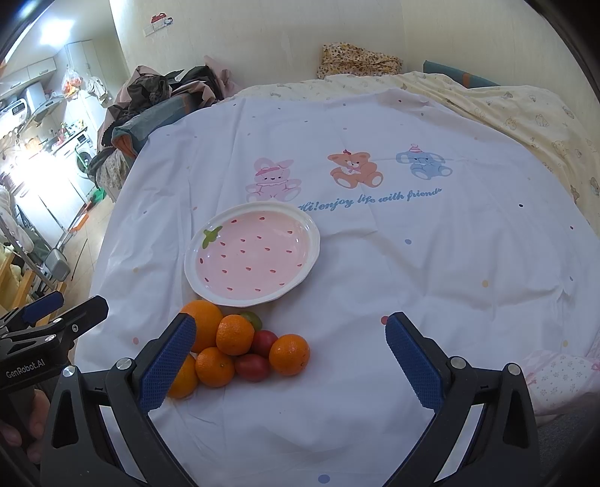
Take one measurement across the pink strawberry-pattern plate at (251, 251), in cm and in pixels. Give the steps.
Actual span ~ 19.8 cm
Edge pixels: (184, 267), (320, 240)
Span in pixels = sqrt((320 - 184)**2 + (267 - 240)**2) = 139 px
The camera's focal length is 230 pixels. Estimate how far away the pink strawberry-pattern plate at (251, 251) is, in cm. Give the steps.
Depth = focal length * actual span / span in pixels = 230 * 19.8 / 139 = 32.8 cm
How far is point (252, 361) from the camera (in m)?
0.216
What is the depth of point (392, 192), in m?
0.376
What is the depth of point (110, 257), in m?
0.361
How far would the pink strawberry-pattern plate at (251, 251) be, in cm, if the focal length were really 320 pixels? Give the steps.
Depth = focal length * actual span / span in pixels = 320 * 19.8 / 139 = 45.6 cm
